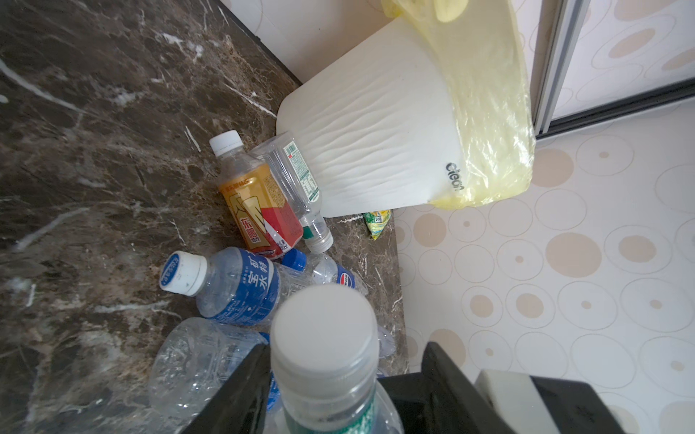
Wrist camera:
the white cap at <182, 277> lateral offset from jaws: left by 12.3 cm
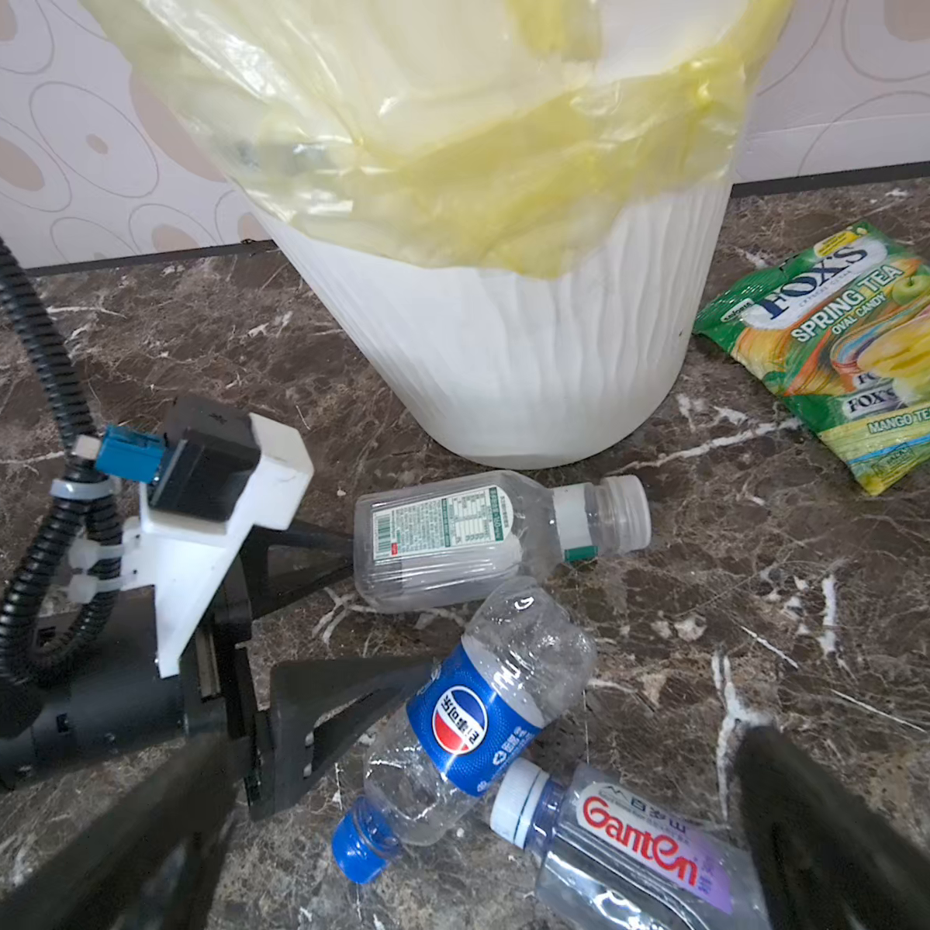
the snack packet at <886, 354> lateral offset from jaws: right by 22.9 cm
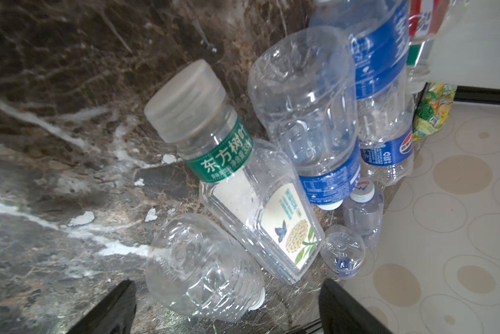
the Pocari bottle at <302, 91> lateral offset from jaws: right by 4.2 cm
